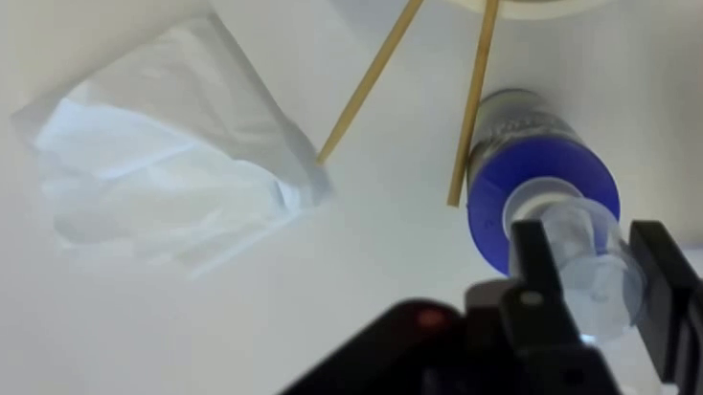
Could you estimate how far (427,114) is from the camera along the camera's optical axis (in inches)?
14.19

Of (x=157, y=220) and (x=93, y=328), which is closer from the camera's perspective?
(x=157, y=220)

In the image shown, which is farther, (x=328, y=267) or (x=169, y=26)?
(x=328, y=267)

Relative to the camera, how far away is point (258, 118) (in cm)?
36.0

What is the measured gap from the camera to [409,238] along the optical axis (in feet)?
1.247

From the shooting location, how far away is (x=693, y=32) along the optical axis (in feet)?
1.094

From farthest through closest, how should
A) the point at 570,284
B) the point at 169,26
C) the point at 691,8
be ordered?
1. the point at 169,26
2. the point at 691,8
3. the point at 570,284

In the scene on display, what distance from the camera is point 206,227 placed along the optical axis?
386 millimetres

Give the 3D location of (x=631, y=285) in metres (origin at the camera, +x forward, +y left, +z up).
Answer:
(0.146, -0.061, -0.019)

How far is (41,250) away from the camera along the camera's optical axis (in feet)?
1.337

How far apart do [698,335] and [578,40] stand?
0.256 metres

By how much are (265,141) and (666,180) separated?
0.209m

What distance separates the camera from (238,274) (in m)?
0.398

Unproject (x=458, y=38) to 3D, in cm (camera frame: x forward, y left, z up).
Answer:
(34.9, -5.4, 8.0)

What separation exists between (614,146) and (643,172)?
2.1 cm

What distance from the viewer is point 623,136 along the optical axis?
35.0cm

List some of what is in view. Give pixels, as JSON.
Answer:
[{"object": "small clear lid", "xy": [602, 293]}]

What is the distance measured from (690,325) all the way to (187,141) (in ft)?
0.914
